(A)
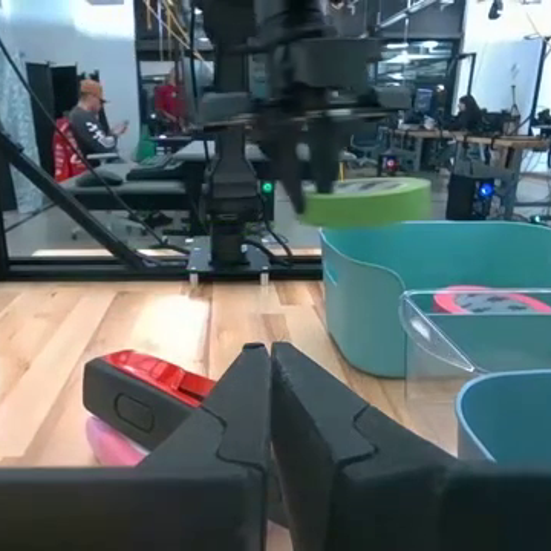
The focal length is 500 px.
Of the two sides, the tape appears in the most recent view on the right.
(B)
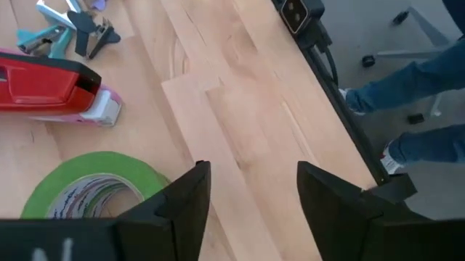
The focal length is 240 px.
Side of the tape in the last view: left.
